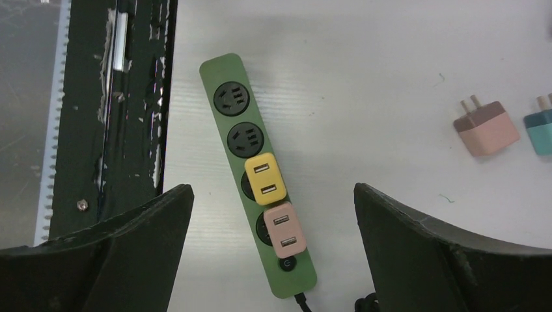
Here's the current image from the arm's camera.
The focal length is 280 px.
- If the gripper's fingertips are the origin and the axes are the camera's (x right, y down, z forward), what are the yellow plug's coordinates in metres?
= (-0.008, -0.003, 0.079)
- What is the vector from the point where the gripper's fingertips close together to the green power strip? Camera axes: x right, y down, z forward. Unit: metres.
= (-0.026, -0.032, 0.128)
